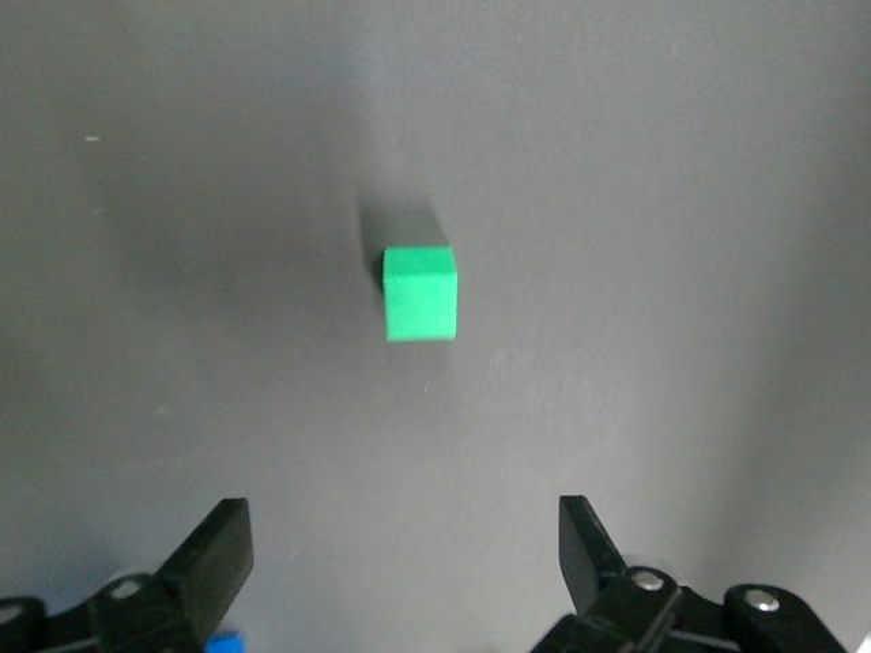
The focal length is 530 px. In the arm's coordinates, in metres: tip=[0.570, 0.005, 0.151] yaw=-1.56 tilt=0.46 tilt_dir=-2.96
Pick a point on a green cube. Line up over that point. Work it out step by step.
Green cube: at (418, 272)
Going straight down, the gripper lands at: (398, 332)
Gap right in the picture ≈ 0.011 m
Gap up in the picture ≈ 0.029 m
Picture right, in the arm's axes = (cos(yaw), sin(yaw)) = (cos(-1.56), sin(-1.56)) = (0.011, -1.000)
Picture up, in the arm's axes = (-sin(yaw), cos(yaw)) = (1.000, 0.011)
Move = gap right × picture right + gap up × picture up = 0.011 × (0.011, -1.000) + 0.029 × (1.000, 0.011) = (0.029, -0.011) m
Goal = tip + move = (0.570, 0.005) + (0.029, -0.011) = (0.599, -0.006) m
Length of the move = √(0.029² + (-0.011)²) = 0.031 m
Lined up to begin with (within 0.02 m)? 0.031 ≥ 0.02, so no
